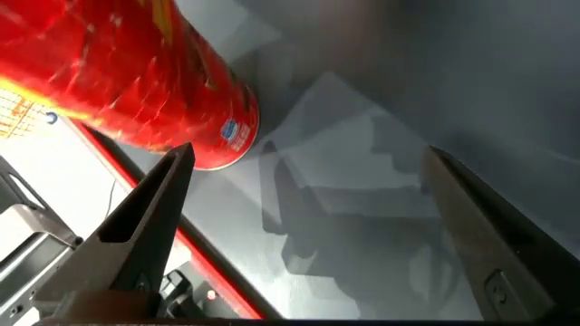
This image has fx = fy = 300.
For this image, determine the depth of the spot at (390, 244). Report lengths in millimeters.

187

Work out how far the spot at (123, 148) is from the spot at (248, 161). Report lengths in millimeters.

103

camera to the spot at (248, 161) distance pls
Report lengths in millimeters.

219

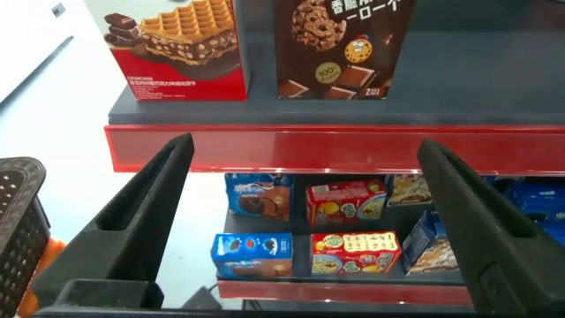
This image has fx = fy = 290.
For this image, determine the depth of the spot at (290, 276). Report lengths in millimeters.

514

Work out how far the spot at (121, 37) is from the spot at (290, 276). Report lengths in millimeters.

446

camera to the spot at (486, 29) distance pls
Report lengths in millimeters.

307

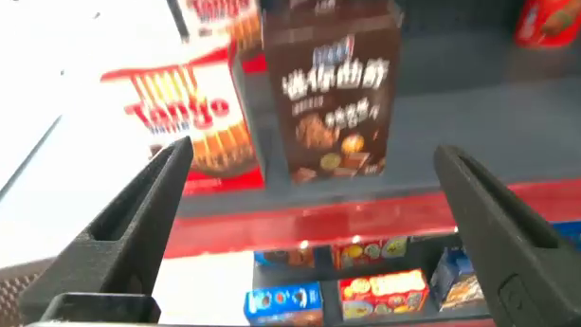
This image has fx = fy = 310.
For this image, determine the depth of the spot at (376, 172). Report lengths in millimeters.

297

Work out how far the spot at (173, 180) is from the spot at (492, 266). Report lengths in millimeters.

103

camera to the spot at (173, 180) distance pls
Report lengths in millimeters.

107

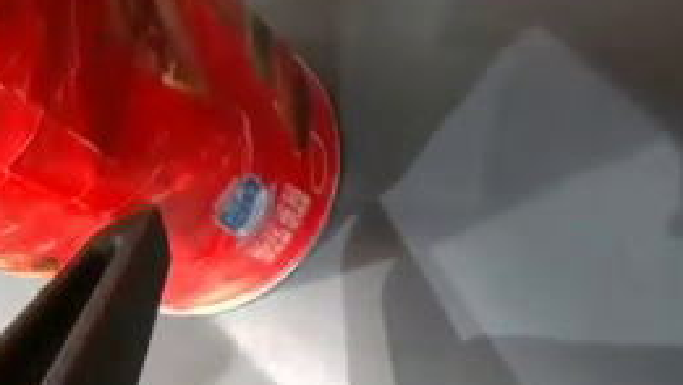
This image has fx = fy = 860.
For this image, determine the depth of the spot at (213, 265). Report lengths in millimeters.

169

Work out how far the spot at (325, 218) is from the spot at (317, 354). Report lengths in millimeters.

31

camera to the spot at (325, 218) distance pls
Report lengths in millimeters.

195

